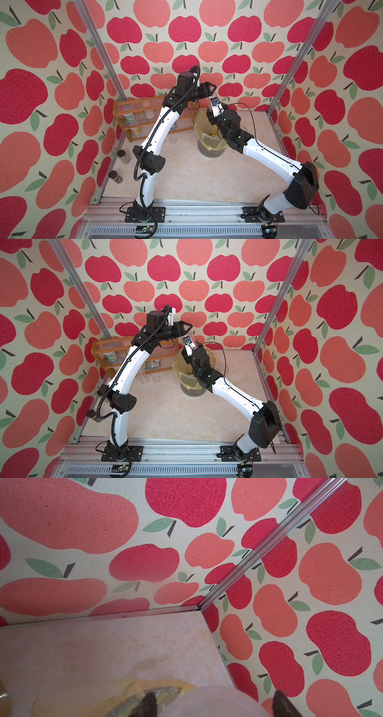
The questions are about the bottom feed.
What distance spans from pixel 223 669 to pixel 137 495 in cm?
61.1

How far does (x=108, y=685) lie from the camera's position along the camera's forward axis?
46.3 centimetres

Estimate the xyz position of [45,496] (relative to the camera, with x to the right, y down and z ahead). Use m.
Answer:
(-0.202, -0.133, 0.283)

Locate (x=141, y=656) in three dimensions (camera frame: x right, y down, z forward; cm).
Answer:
(-14.0, 16.2, 54.9)

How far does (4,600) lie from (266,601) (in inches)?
26.97

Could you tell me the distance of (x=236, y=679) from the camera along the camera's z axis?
2.475 feet

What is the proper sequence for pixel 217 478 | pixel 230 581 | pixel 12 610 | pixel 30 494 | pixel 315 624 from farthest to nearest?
pixel 230 581, pixel 315 624, pixel 12 610, pixel 217 478, pixel 30 494

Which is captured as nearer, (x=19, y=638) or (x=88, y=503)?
(x=88, y=503)

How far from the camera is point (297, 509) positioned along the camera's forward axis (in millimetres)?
543

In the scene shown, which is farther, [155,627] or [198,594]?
[198,594]

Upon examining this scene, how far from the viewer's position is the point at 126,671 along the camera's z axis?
1.649ft

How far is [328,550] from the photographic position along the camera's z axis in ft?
1.649

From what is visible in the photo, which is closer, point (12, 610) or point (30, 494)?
point (30, 494)

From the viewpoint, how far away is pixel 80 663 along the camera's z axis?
46.1 cm

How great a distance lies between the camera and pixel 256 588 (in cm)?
67.9

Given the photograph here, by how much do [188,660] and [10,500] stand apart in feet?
1.768

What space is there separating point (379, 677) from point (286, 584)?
34.3 cm

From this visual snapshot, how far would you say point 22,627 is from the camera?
0.445 meters

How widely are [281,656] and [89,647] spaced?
0.593 m

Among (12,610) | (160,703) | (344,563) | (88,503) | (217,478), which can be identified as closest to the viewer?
(160,703)

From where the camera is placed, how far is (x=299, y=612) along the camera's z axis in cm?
56.7

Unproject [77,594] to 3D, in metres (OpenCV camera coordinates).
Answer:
(-0.266, -0.006, 0.468)

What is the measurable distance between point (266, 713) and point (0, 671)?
19.66 inches
